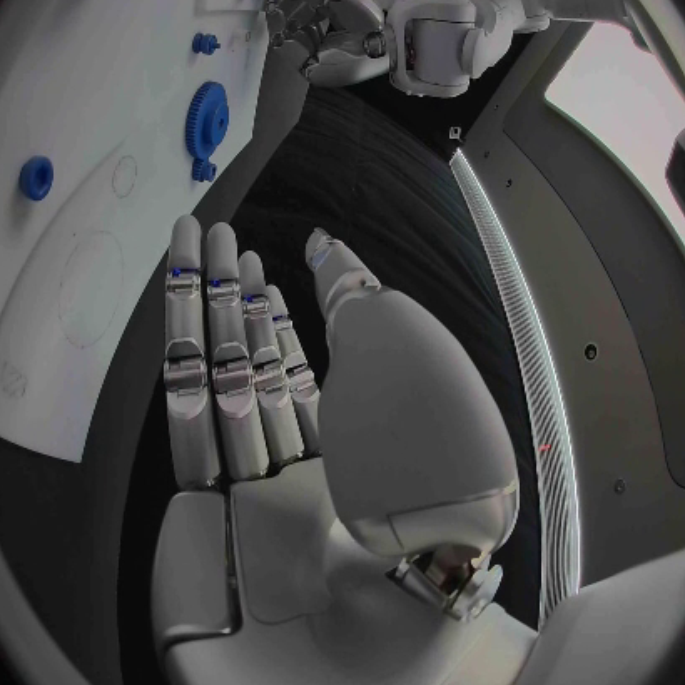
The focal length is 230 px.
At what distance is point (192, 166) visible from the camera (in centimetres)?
16.2

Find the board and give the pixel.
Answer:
[50,258]

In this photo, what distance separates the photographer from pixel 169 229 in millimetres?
165

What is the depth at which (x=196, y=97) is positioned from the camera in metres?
0.116

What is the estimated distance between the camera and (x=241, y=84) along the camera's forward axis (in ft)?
0.554

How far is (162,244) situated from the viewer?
16.3cm

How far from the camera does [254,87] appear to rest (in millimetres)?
199
